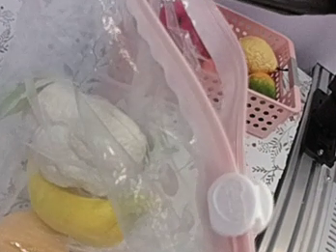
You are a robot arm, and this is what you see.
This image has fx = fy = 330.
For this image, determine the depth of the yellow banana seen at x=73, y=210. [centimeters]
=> About 23.4 centimeters.
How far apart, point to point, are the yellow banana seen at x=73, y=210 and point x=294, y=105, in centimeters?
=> It comes to 34.7 centimeters.
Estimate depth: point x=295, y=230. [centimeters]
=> The camera is 41.9 centimeters from point x=295, y=230.
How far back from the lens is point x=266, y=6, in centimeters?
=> Roughly 15.3 centimeters.
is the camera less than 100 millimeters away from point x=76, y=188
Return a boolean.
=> false
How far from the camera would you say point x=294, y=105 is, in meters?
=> About 0.452 meters.
